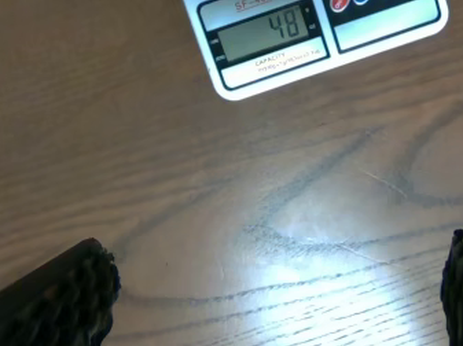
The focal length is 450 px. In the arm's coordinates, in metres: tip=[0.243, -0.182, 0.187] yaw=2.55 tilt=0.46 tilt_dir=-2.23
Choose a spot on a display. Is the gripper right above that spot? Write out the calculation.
Display: at (272, 29)
Spot straight below the gripper: (270, 162)
Error right in the picture ≈ 0.001 m
Error up in the picture ≈ 0.083 m
Picture right, in the arm's axes = (cos(yaw), sin(yaw)) = (cos(2.55), sin(2.55)) = (-0.830, 0.558)
Picture up, in the arm's axes = (-sin(yaw), cos(yaw)) = (-0.558, -0.830)
Move = error right × picture right + error up × picture up = 0.001 × (-0.830, 0.558) + 0.083 × (-0.558, -0.830) = (-0.047, -0.068) m
New position = tip + move = (0.243, -0.182) + (-0.047, -0.068) = (0.196, -0.250) m
Length of the move = √((-0.047)² + (-0.068)²) = 0.083 m
Lined up (within 0.02 m)? 0.083 ≥ 0.02, so no
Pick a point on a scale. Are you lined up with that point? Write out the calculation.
Scale: at (302, 6)
Spot straight below the gripper: (270, 162)
Error right in the picture ≈ 0.018 m
Error up in the picture ≈ 0.097 m
Picture right, in the arm's axes = (cos(yaw), sin(yaw)) = (cos(2.55), sin(2.55)) = (-0.830, 0.558)
Picture up, in the arm's axes = (-sin(yaw), cos(yaw)) = (-0.558, -0.830)
Move = error right × picture right + error up × picture up = 0.018 × (-0.830, 0.558) + 0.097 × (-0.558, -0.830) = (-0.069, -0.070) m
New position = tip + move = (0.243, -0.182) + (-0.069, -0.070) = (0.174, -0.252) m
Length of the move = √((-0.069)² + (-0.070)²) = 0.098 m
Lined up (within 0.02 m)? 0.098 ≥ 0.02, so no
